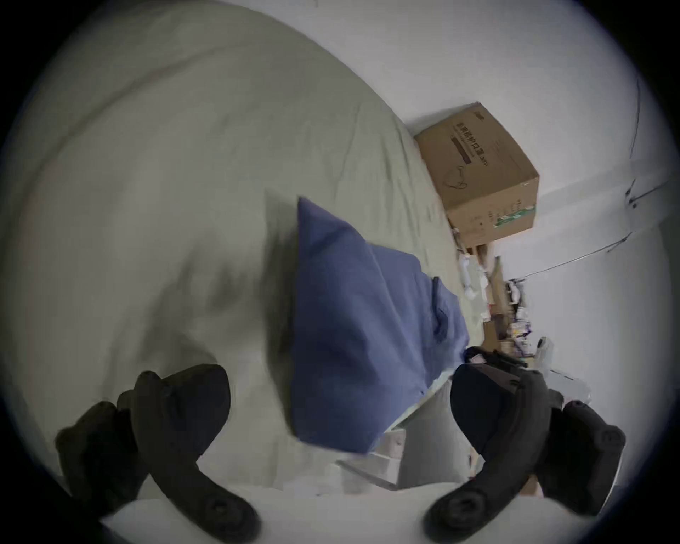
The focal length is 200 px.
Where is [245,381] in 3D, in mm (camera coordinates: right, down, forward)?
(-55, 63, 98)

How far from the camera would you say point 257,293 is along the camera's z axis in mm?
119

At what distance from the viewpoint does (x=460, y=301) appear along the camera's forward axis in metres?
0.556

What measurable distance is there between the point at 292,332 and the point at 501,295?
191.6 cm

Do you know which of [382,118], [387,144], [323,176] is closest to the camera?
[323,176]

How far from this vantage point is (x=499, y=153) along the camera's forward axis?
625 mm

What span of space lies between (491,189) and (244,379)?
984mm

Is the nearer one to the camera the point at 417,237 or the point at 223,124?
the point at 223,124

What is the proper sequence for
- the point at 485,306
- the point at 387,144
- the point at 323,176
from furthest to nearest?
the point at 485,306, the point at 387,144, the point at 323,176

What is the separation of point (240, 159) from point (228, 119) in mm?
51

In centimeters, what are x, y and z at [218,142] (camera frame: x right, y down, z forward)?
(-9.2, -9.9, 11.4)

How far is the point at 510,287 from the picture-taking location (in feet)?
6.264

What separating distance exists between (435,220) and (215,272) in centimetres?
58.2

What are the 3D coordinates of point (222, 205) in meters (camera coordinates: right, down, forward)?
(-0.077, -0.044, 0.112)

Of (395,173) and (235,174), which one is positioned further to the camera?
(395,173)

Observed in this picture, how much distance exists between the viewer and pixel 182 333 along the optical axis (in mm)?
80

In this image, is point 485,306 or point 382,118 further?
point 485,306

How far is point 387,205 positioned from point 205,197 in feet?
0.823

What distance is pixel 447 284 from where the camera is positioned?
0.451m

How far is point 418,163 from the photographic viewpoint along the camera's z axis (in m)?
0.683

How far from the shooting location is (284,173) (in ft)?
0.510

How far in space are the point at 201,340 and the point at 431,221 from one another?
548 mm

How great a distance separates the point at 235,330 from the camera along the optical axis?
103 millimetres
